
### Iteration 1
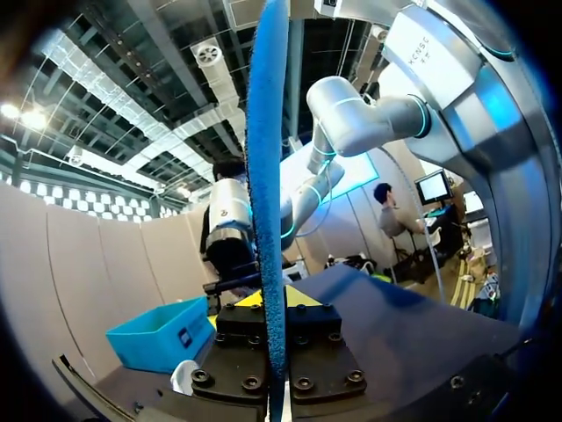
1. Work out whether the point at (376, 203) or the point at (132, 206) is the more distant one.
The point at (132, 206)
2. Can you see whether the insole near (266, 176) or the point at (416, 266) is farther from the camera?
The point at (416, 266)

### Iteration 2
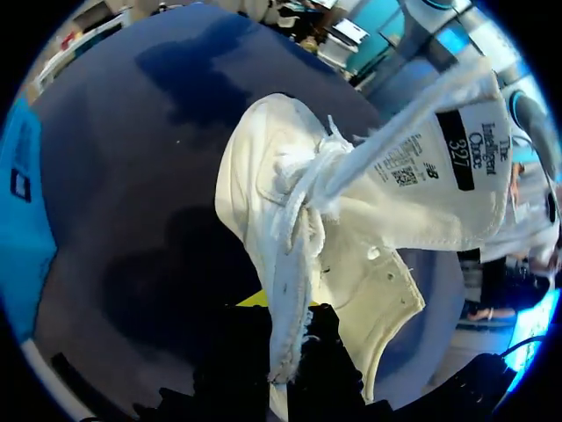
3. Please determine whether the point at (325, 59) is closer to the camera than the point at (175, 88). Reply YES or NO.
NO
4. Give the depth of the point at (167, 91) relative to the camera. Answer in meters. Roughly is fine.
0.2 m
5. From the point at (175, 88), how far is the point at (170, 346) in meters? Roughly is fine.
0.4 m
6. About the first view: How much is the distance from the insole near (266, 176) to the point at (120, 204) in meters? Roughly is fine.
7.6 m
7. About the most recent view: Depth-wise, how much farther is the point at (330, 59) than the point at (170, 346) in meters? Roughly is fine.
1.2 m
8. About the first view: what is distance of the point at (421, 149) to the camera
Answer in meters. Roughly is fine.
0.4 m
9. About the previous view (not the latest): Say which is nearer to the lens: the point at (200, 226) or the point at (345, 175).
The point at (345, 175)
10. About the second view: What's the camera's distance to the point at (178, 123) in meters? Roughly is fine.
0.2 m
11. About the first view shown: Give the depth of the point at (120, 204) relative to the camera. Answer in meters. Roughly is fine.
5.0 m
